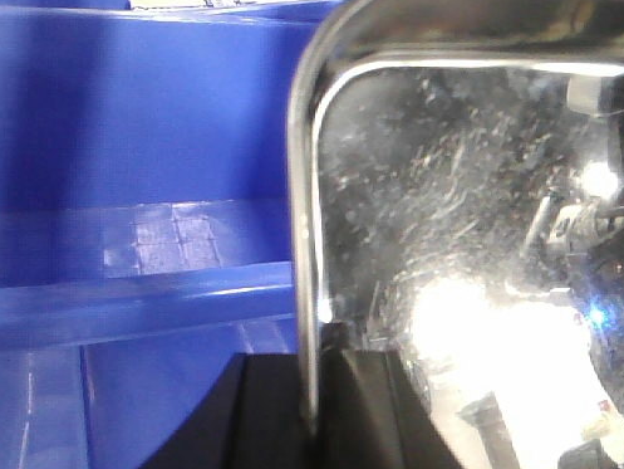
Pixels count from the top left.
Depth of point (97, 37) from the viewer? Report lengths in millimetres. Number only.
447
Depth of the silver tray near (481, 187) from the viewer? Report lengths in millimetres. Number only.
165
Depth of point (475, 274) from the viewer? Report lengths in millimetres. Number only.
167
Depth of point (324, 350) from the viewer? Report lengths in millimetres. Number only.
114
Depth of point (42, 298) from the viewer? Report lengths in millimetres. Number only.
235
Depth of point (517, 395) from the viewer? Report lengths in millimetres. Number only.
175
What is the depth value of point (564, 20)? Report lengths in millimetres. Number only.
152
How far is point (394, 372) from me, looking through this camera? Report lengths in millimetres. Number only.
103
